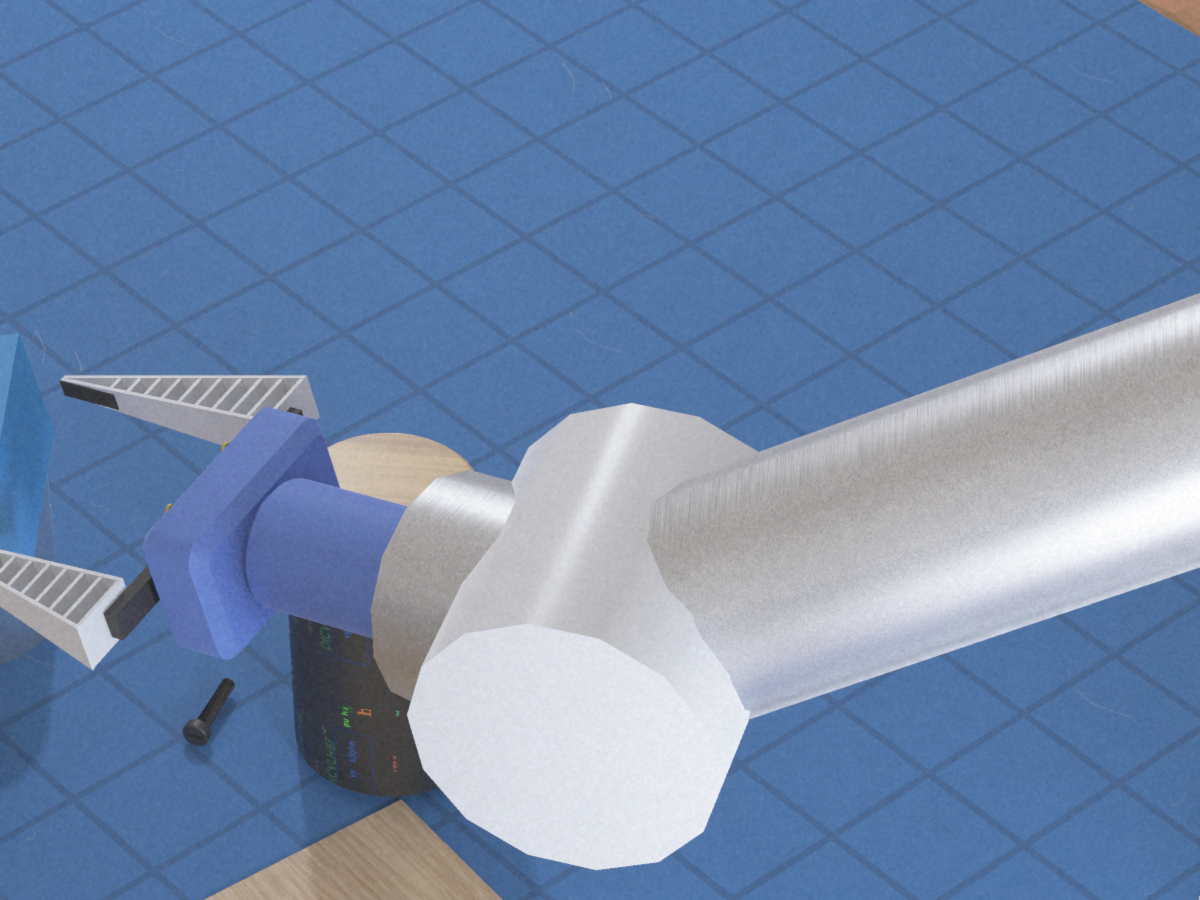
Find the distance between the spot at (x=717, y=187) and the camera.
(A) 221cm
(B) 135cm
(A) 221cm
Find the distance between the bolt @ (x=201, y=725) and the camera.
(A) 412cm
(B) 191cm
(B) 191cm
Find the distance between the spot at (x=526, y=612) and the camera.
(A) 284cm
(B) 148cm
(B) 148cm
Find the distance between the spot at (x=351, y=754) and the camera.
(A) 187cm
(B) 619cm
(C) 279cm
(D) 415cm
(A) 187cm
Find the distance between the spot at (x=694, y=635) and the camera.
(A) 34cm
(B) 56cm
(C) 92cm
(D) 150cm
(D) 150cm
